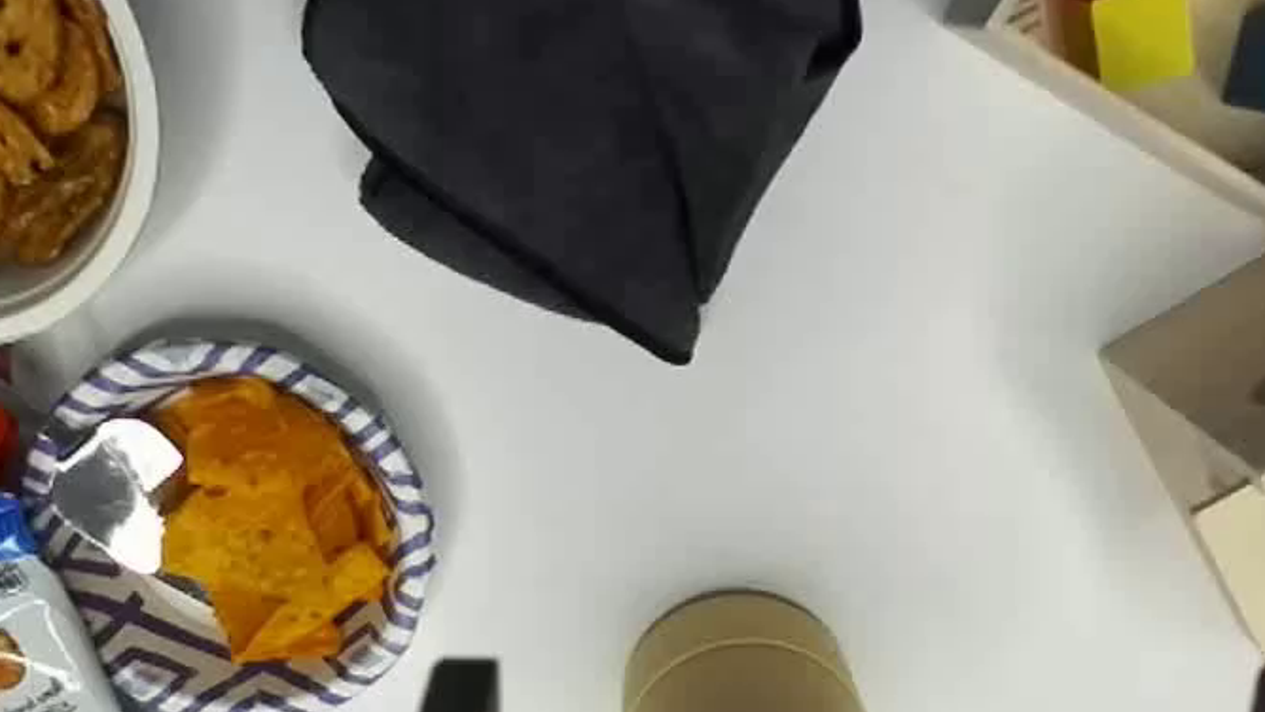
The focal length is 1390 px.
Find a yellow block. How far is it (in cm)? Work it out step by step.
Location: (1146, 46)
Opposite edges: (1094, 46), (1192, 24)
Apparent size = sqrt((1192 - 1094)**2 + (46 - 24)**2) = 100 px
Real size ~ 3.0 cm
Depth = focal length * real size / apparent size = 1390 * 3.0 / 100 = 41.7 cm
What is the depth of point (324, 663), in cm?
52.7
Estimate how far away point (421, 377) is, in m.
0.516
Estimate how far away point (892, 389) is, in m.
0.518
